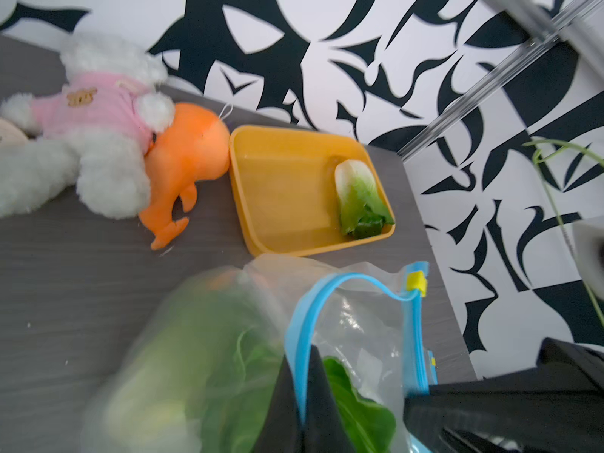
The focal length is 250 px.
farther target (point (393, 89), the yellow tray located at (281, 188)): point (393, 89)
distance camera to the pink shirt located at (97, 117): 31 centimeters
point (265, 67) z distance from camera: 52 centimeters
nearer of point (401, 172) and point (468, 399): point (468, 399)
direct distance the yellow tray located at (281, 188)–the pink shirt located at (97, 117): 31 centimeters
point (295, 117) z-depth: 65 centimeters
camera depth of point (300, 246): 50 centimeters
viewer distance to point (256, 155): 52 centimeters
